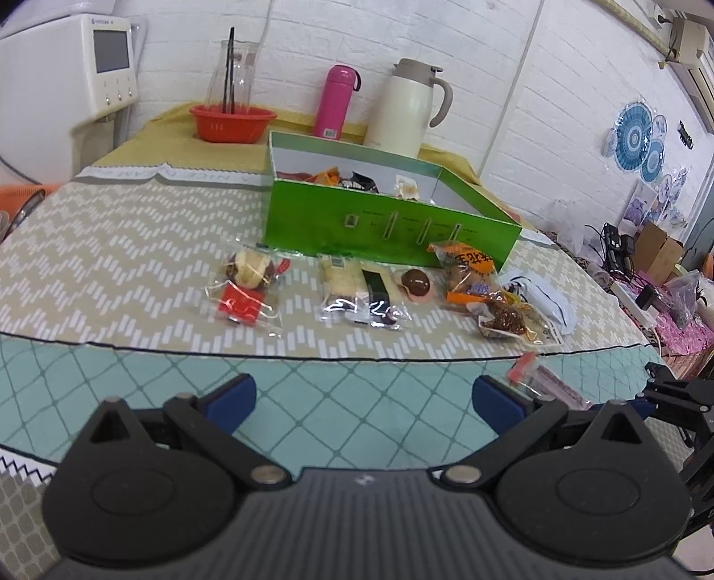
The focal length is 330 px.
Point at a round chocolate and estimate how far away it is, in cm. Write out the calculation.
Location: (415, 280)
Opposite edges: (408, 271), (426, 294)
Size in the image = √((426 - 408)² + (294 - 271)²) = 29 px
Physical size ≈ 2.7 cm
Distance from the camera = focal length · physical size / size in the image = 330 · 2.7 / 29 = 30.7 cm
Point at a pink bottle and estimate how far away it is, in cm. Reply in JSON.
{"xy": [338, 89], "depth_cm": 60.9}
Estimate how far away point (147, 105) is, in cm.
55.5
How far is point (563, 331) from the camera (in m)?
0.297
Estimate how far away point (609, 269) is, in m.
0.951
